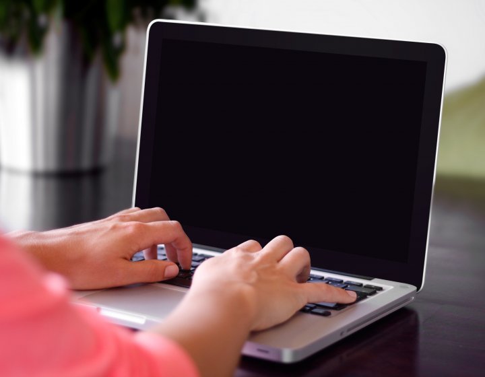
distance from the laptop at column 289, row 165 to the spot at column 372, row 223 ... 4.3 in
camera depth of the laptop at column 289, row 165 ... 43.7 in
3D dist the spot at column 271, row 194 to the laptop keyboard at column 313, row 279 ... 4.3 in
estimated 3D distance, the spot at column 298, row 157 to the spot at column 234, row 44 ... 5.3 in
